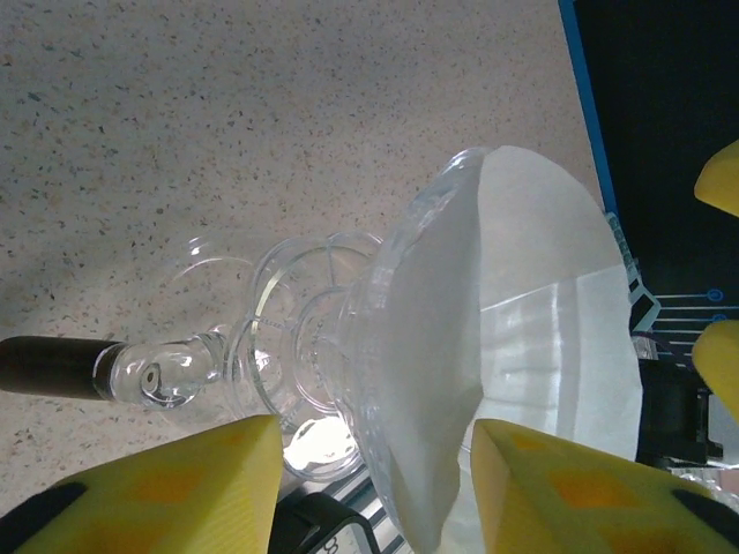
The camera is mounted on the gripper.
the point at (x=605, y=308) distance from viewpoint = 149 mm
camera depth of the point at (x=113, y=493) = 61 mm
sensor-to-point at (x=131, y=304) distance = 232 mm
